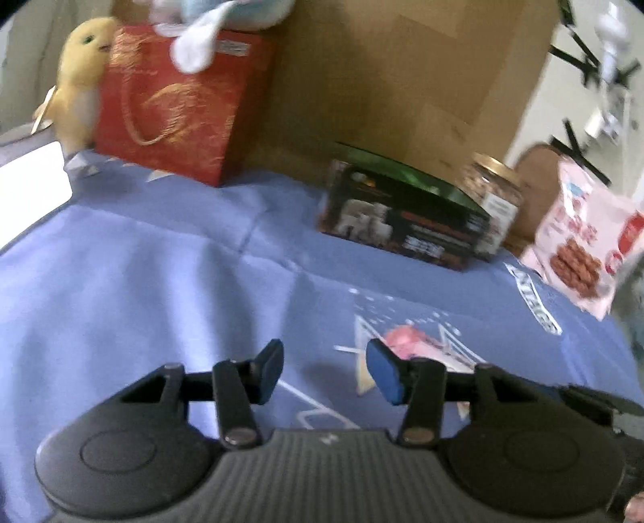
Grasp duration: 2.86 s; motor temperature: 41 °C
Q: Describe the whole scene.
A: A black two-fingered gripper reaches over a surface covered in blue fabric with white printed designs. Toward the back are a yellow plush toy, a red bag, a dark box, a jar and a pink snack bag. A large brown cardboard piece stands behind them.
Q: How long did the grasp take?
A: The grasp took 2.86 s.
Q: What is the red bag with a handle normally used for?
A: Carrying gifts or shopping
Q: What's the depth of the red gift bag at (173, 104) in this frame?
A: 0.272 m
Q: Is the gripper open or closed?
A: The gripper is open.
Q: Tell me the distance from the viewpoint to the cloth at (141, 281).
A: 0.186 m
